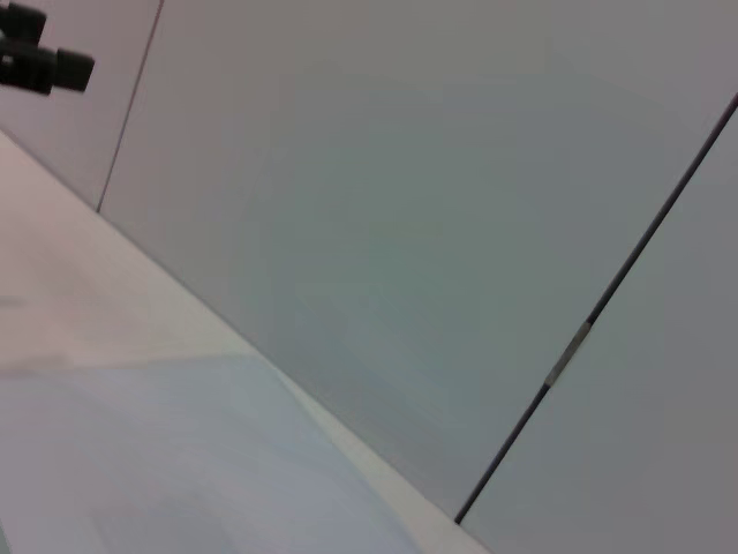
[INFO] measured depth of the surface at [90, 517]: 329 millimeters
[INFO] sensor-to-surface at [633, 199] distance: 371 millimeters
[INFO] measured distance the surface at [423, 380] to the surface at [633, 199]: 171 millimeters
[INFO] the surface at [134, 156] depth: 580 millimeters
